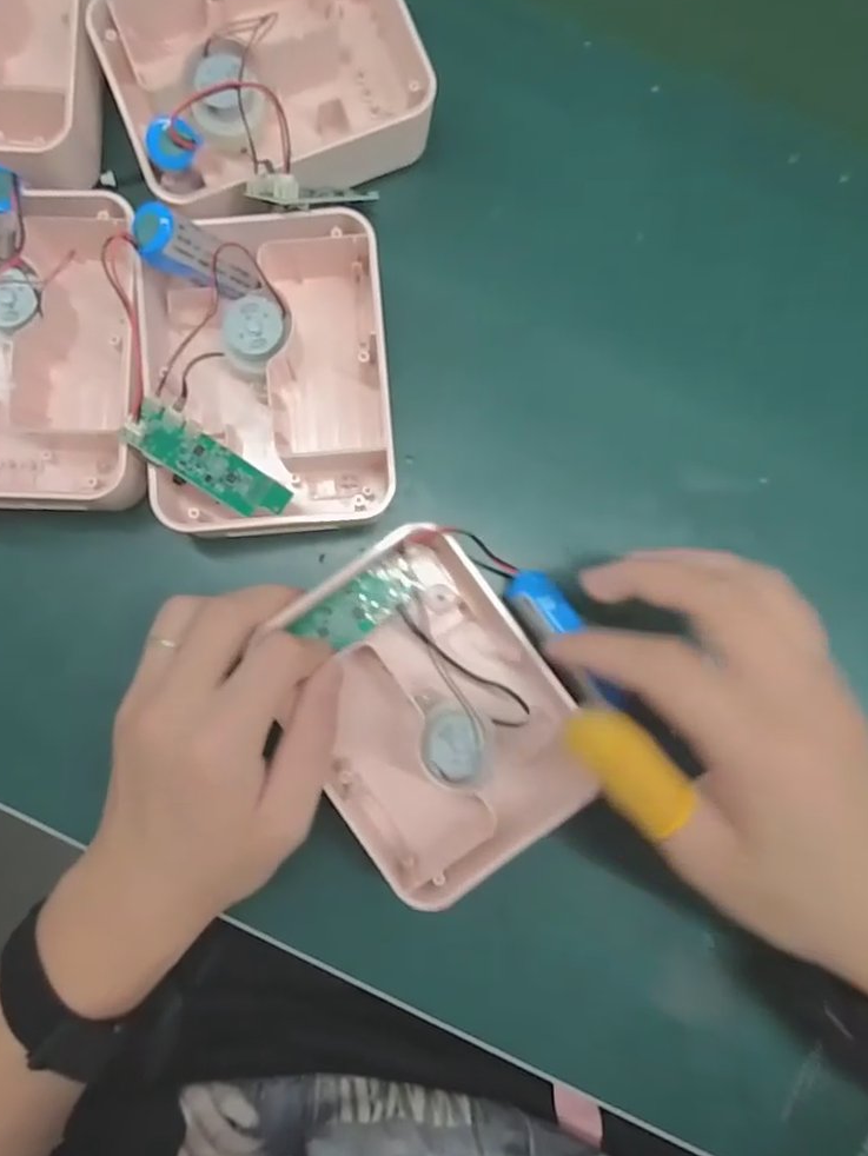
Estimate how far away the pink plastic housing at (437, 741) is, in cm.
32.4
